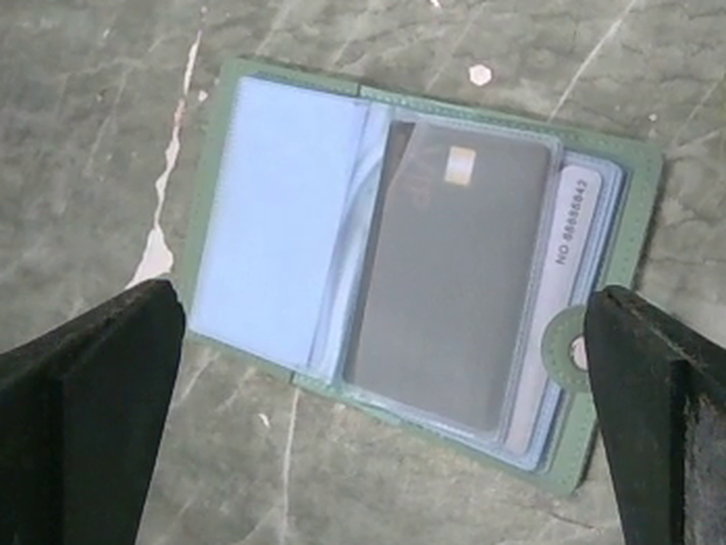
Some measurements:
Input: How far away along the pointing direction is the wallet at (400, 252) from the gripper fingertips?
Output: 0.074 m
